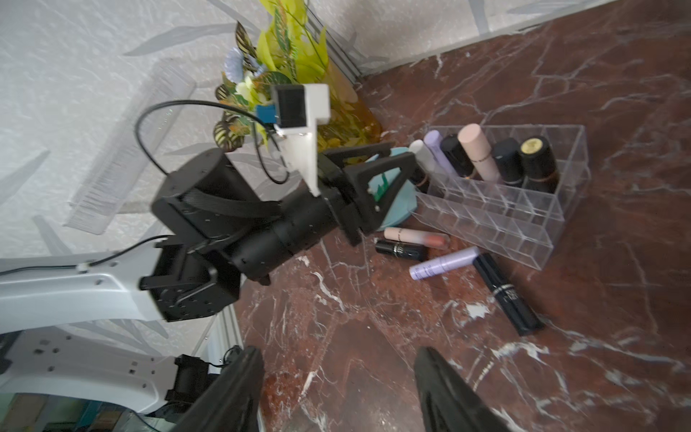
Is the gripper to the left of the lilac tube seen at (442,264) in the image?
Yes.
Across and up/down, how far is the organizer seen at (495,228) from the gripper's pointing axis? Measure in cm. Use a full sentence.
To line the gripper up with the organizer seen at (495,228) in its own frame, it should move 17.3 cm to the right and 4.2 cm down.
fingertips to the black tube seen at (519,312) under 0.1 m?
No.
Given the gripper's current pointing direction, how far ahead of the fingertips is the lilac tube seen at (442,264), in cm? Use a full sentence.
Projected onto the approach axis, the distance from the fingertips to the lilac tube seen at (442,264) comes to 16.9 cm.
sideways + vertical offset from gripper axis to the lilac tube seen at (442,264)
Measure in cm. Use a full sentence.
Aligning the claw with the lilac tube seen at (442,264) in the gripper's frame takes 12.1 cm to the right and 8.4 cm down.
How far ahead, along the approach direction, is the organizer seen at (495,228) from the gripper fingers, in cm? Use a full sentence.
The axial distance from the jaws to the organizer seen at (495,228) is 17.4 cm.
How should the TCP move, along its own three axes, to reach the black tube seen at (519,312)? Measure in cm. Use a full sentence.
Using the gripper's own axes, the move from the fingertips to the black tube seen at (519,312) is 15.9 cm to the right, 7.7 cm down and 9.5 cm forward.
